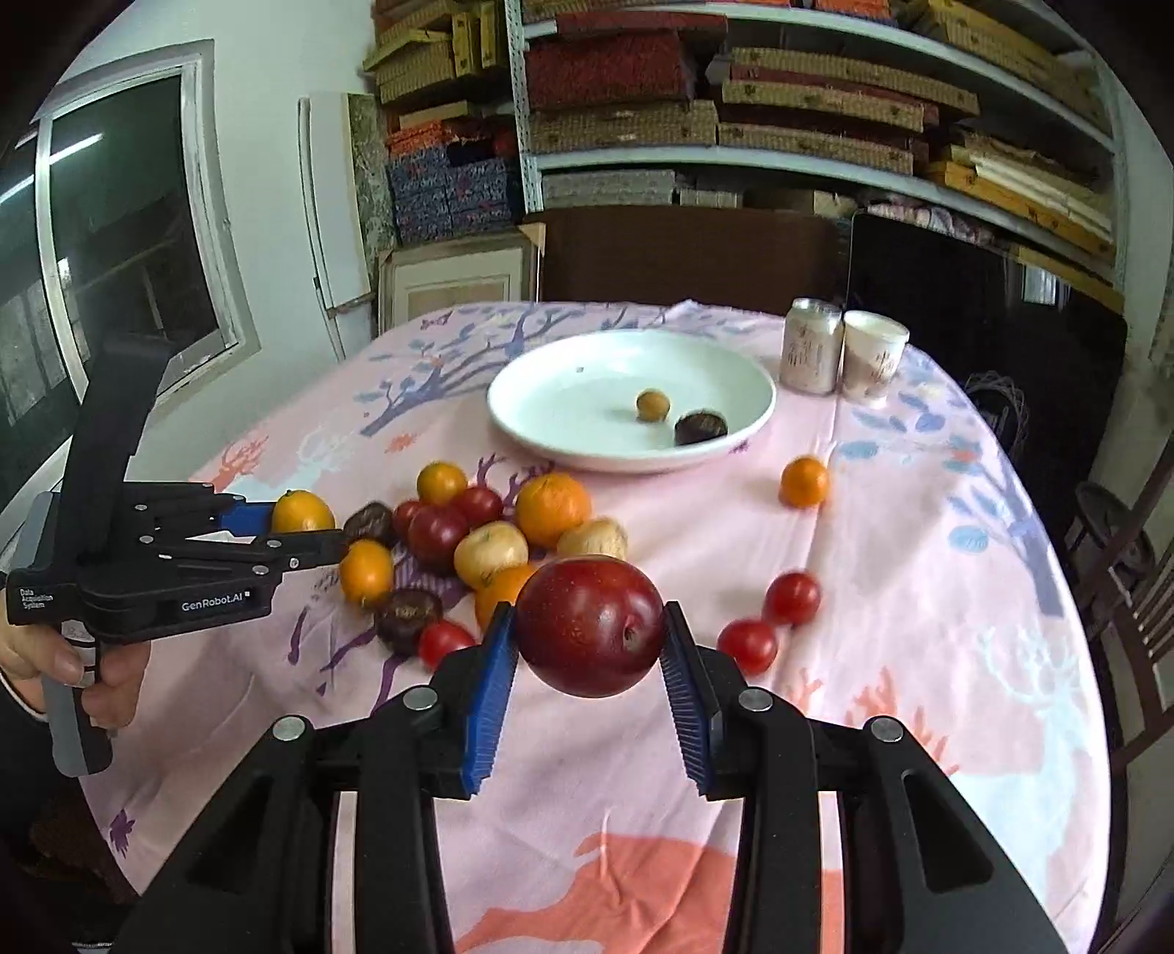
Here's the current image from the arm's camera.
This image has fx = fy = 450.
Ignoring how they appear in the image, which is bigger: the dark red plum at (591, 627) or the paper cup at (872, 357)? Answer in JSON.
Answer: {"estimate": "paper cup"}
Which way, up or down in the image, would the dark red plum at (591, 627) have to slide to end up at the paper cup at (872, 357)? Answer in JSON.
Answer: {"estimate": "up"}
Which direction, right or left, gets the dark red plum at (591, 627) over to the paper cup at (872, 357)? Answer in JSON.
Answer: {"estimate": "right"}
Suppose the dark red plum at (591, 627) doesn't move. Would the paper cup at (872, 357) have to travel farther from the camera or closer to the camera to reach it? Answer in JSON.
Answer: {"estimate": "closer"}
